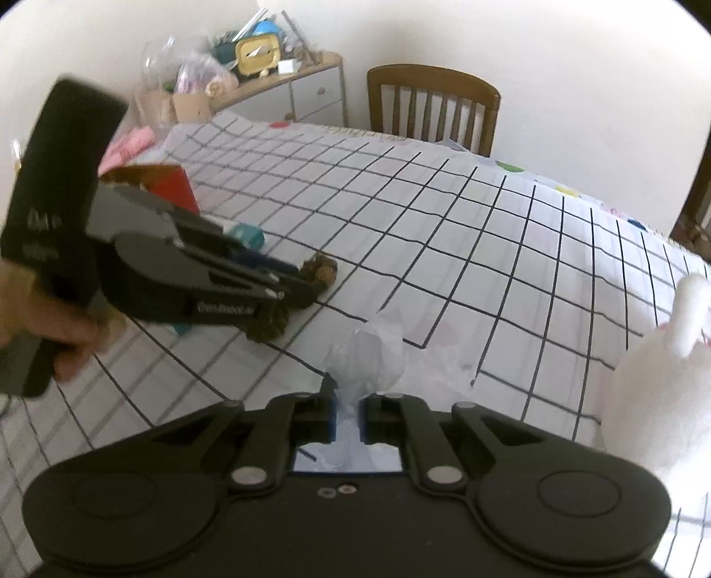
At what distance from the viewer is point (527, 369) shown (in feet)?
0.62

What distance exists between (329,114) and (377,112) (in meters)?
0.16

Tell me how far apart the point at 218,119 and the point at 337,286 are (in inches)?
18.36

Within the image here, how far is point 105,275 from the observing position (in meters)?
0.11

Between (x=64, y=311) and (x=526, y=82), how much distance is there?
1.11 metres

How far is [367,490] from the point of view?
2.14 inches

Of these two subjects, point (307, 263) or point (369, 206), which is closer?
point (307, 263)

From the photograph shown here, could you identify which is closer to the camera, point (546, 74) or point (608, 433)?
point (608, 433)

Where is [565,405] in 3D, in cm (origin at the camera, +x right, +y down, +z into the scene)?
(13.7, 6.4, 16.9)

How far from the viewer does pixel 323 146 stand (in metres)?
0.42

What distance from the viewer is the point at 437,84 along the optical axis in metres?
0.79

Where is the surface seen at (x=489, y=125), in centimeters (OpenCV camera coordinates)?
(38.0, -48.1, 74.4)

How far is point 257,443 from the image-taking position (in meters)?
0.07

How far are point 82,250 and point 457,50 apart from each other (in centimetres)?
108.6

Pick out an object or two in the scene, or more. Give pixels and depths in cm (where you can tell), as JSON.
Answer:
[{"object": "red box", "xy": [176, 189], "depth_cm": 28.8}, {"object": "crumpled clear plastic bag", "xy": [369, 360]}]

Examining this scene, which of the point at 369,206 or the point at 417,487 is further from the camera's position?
the point at 369,206

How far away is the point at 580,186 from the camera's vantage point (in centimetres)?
84.8

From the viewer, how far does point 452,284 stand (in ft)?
0.79
